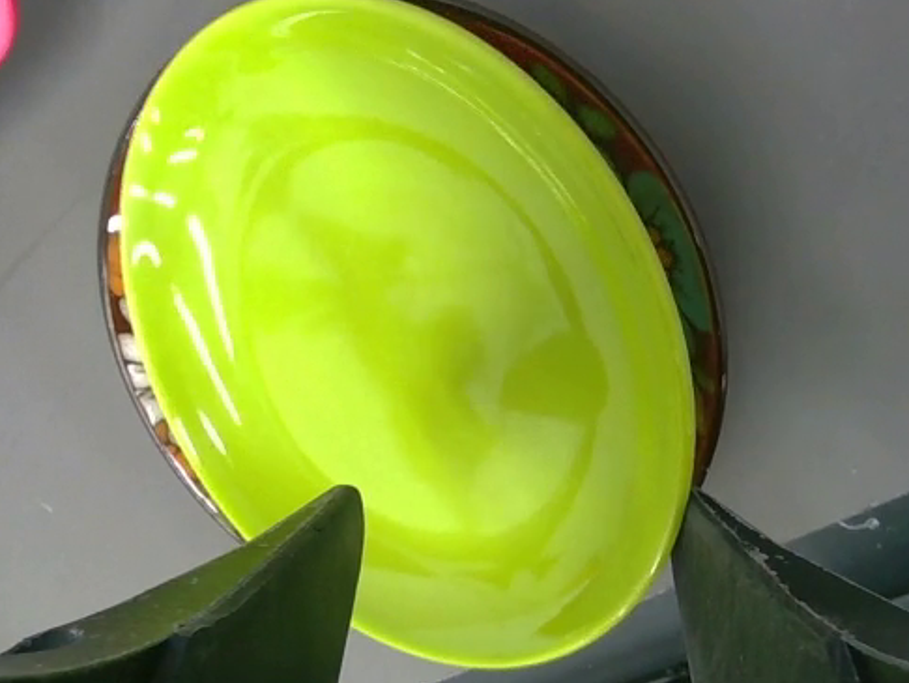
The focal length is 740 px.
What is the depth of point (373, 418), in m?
0.19
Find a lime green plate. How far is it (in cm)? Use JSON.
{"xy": [397, 292], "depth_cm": 17.4}
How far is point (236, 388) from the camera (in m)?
0.20
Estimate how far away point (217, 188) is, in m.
0.17
